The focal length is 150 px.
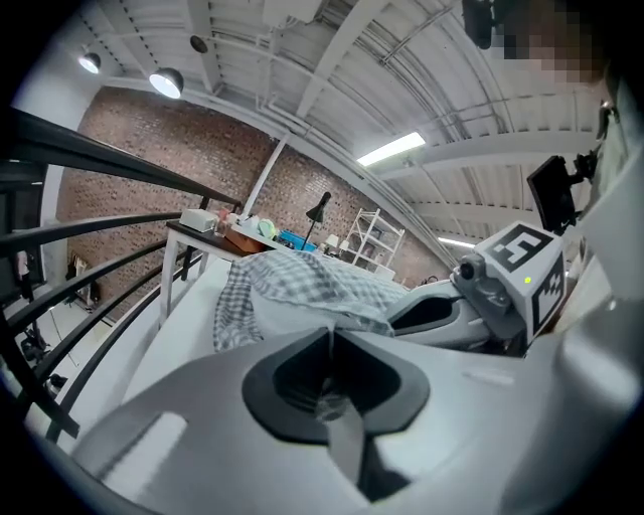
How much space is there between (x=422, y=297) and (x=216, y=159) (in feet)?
11.161

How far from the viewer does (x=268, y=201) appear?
2690 mm

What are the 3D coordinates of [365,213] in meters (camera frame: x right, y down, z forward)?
(0.855, -0.899, 3.221)

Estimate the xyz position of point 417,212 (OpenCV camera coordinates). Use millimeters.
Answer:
(2392, -1112, 3619)

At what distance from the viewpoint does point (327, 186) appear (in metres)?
3.053

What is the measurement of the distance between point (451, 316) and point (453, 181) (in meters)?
3.354

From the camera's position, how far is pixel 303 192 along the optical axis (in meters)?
2.900

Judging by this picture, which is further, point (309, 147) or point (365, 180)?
point (365, 180)

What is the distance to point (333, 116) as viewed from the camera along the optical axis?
2065 millimetres

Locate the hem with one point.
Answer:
(303,305)

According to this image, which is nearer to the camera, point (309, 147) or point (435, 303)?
point (435, 303)

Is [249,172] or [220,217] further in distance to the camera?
[249,172]

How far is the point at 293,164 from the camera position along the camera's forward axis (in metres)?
2.685

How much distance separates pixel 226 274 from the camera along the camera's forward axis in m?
0.414

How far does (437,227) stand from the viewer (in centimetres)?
432.8

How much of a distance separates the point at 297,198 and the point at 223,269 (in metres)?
2.724

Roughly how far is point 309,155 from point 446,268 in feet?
21.696

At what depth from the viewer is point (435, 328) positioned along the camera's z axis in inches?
4.28
